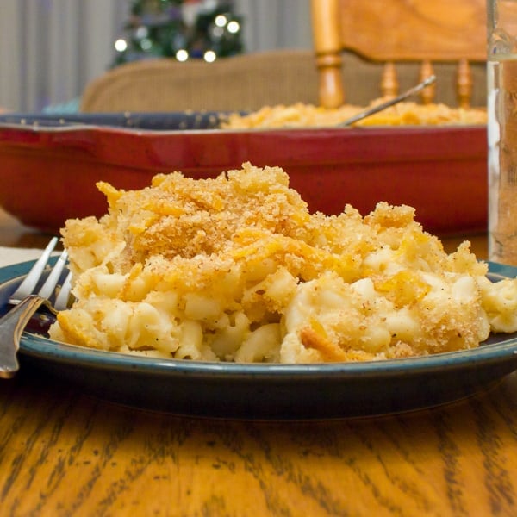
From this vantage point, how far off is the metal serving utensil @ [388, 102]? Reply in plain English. Seen from the camera, the metal serving utensil @ [388, 102] lies at a depth of 88.6 centimeters.
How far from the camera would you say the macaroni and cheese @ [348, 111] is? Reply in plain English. The macaroni and cheese @ [348, 111] sits 96.4 centimeters from the camera.
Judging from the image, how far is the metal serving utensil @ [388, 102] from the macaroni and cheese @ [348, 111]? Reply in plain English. Measured in 3D, the distance from the metal serving utensil @ [388, 102] to the macaroni and cheese @ [348, 111] is 8.1 centimeters.
